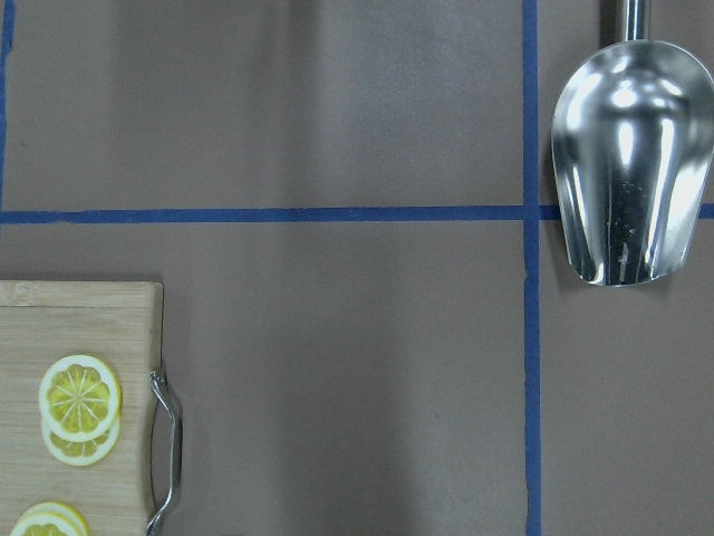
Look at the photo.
Tell me the distance between the camera and point (x=502, y=386). Use centimetres. Just the number.
Answer: 34.9
Find the distance between point (x=374, y=102) and the camera. Use centimetres. Just the number.
Answer: 37.1
What's the range from the camera to point (x=336, y=354)? Use centimetres. Just the number.
Answer: 36.3
Tell me how far into the scene point (x=673, y=453) sits, measured from the camera. Use centimetres. Just the number.
Answer: 33.5
How far is point (x=245, y=217) from me, looking through this camera? Use centimetres. Just the number.
Answer: 37.6
What's the camera's distance to point (x=546, y=78)? Use centimetres. Just the number.
Answer: 36.0
Checking: how far is point (x=608, y=163) from my camera right now? Use centimetres. Just the number.
Answer: 32.9
